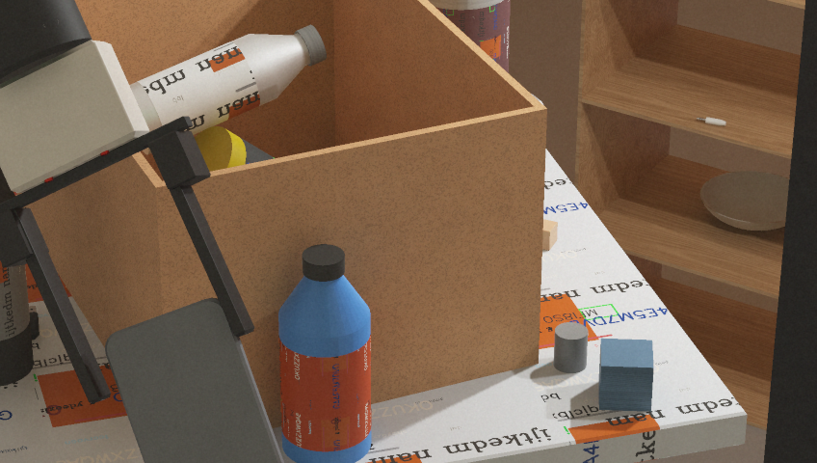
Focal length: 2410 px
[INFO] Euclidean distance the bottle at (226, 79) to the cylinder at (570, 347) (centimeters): 33
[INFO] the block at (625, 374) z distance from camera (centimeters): 179
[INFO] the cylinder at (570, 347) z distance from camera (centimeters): 184
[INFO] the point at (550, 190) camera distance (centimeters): 211
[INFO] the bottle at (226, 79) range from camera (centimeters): 185
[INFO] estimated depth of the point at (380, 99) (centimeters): 204
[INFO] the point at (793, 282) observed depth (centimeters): 241
